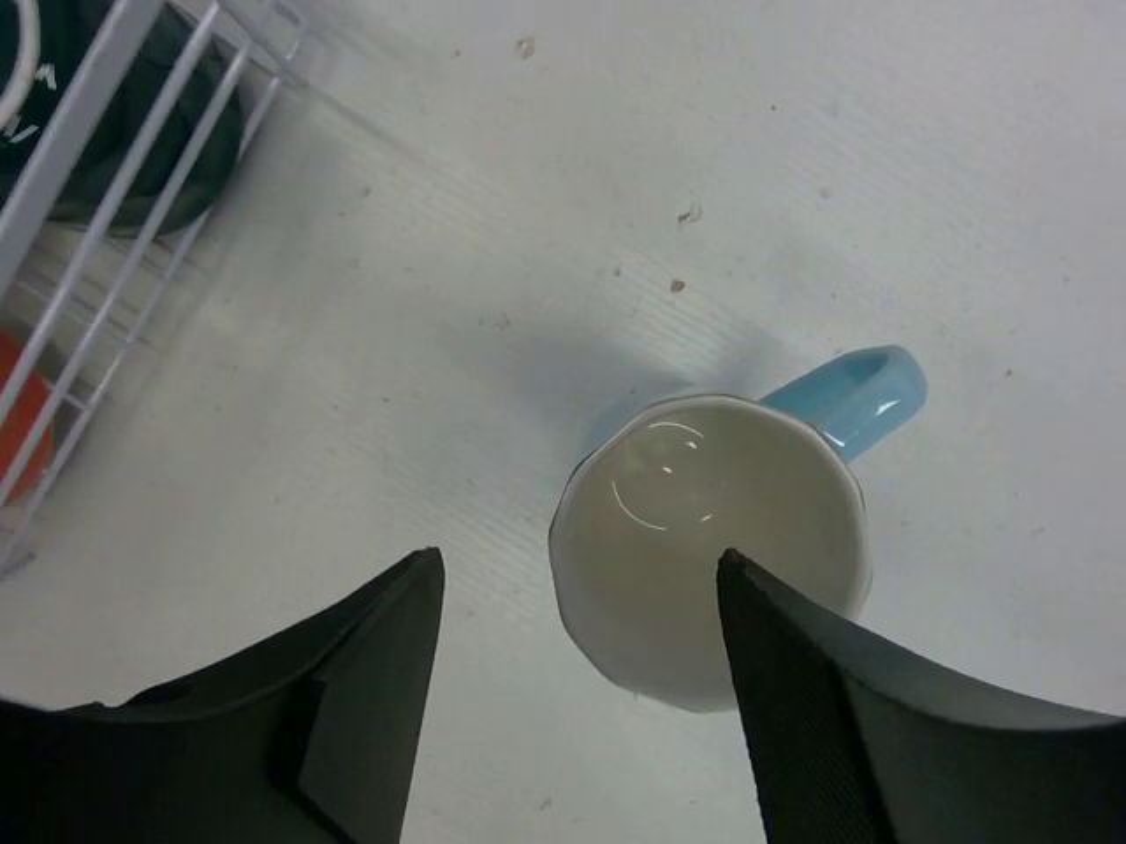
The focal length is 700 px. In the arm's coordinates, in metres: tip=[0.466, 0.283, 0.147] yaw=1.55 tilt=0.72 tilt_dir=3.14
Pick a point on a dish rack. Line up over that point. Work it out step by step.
Dish rack: pixel (73, 326)
Where the gripper would land: (573, 486)
Offset right in the image ≈ -0.207 m
Offset up in the image ≈ 0.039 m
Image right, in the arm's axes = (cos(yaw), sin(yaw)) = (cos(1.55), sin(1.55)) = (0.021, 1.000)
Image up, in the arm's axes = (-sin(yaw), cos(yaw)) = (-1.000, 0.021)
Move = offset right × image right + offset up × image up = -0.207 × (0.021, 1.000) + 0.039 × (-1.000, 0.021) = (-0.043, -0.206) m
New position = tip + move = (0.466, 0.283) + (-0.043, -0.206) = (0.423, 0.077) m
Length of the move = √((-0.043)² + (-0.206)²) = 0.210 m
Lined up before moving (within 0.02 m)? 0.210 ≥ 0.02, so no
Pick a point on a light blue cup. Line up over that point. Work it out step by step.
Light blue cup: pixel (690, 475)
Where the gripper would land: (573, 486)
Offset right in the image ≈ 0.032 m
Offset up in the image ≈ 0.000 m
Image right, in the arm's axes = (cos(yaw), sin(yaw)) = (cos(1.55), sin(1.55)) = (0.021, 1.000)
Image up, in the arm's axes = (-sin(yaw), cos(yaw)) = (-1.000, 0.021)
Move = offset right × image right + offset up × image up = 0.032 × (0.021, 1.000) + 0.000 × (-1.000, 0.021) = (0.001, 0.032) m
New position = tip + move = (0.466, 0.283) + (0.001, 0.032) = (0.467, 0.315) m
Length of the move = √(0.001² + 0.032²) = 0.032 m
Lined up before moving (within 0.02 m)? 0.032 ≥ 0.02, so no
